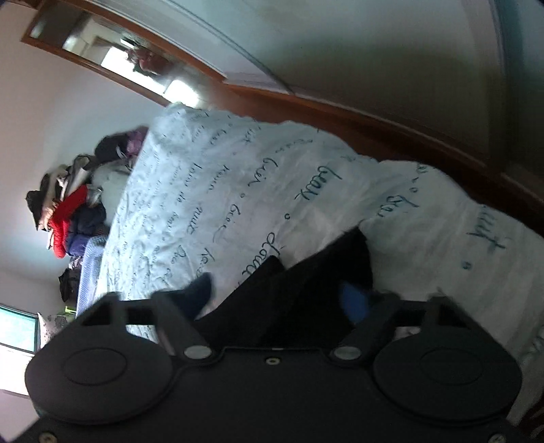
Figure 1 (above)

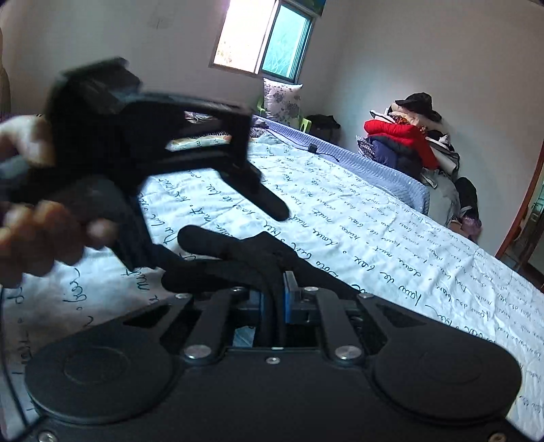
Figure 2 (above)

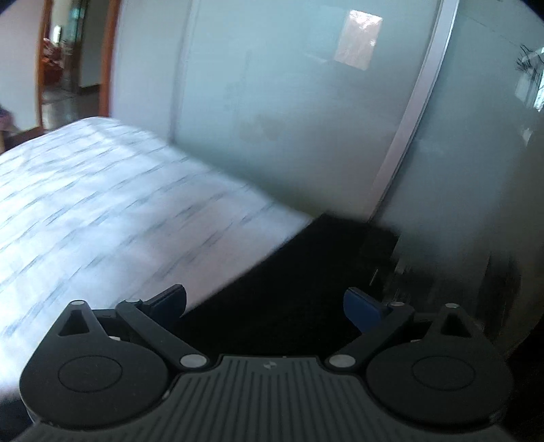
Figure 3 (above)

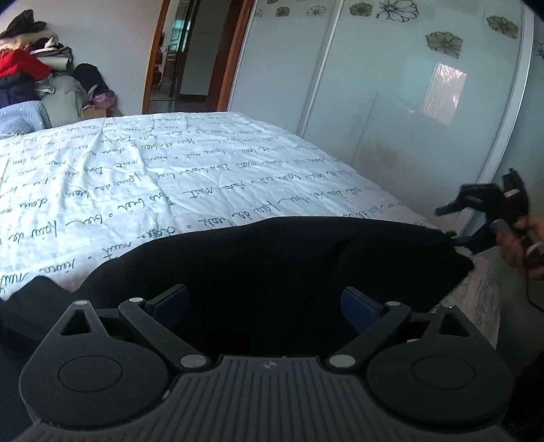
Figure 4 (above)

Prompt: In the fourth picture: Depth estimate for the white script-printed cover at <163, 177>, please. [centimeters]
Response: Approx. 35.2 cm

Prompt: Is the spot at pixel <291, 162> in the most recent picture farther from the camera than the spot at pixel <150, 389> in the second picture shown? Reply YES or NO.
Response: YES

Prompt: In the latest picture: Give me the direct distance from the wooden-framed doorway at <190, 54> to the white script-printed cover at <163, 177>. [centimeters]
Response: Approx. 405.8 cm

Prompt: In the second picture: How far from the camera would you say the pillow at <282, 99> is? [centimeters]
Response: Approx. 237.2 cm

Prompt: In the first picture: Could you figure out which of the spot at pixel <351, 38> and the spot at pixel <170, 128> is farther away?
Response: The spot at pixel <170, 128>

